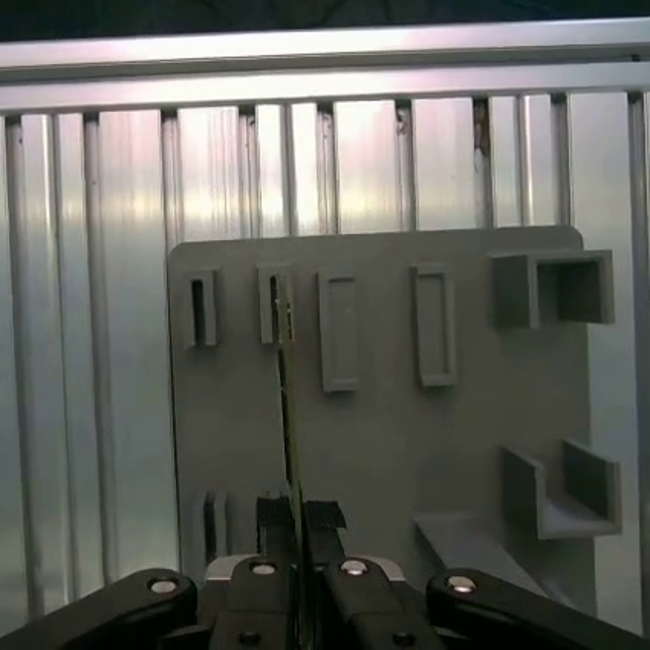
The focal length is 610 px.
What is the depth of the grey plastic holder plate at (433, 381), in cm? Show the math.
True size ≈ 20.7 cm
Edges: (174, 427), (588, 415)
Size in pixels = √((588 - 174)² + (427 - 415)²) = 414 px
Distance = focal length × true size / size in pixels = 610 × 20.7 / 414 = 30.5 cm
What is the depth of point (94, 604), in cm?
9.8
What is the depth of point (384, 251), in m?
0.300
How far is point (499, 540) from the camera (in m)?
0.301
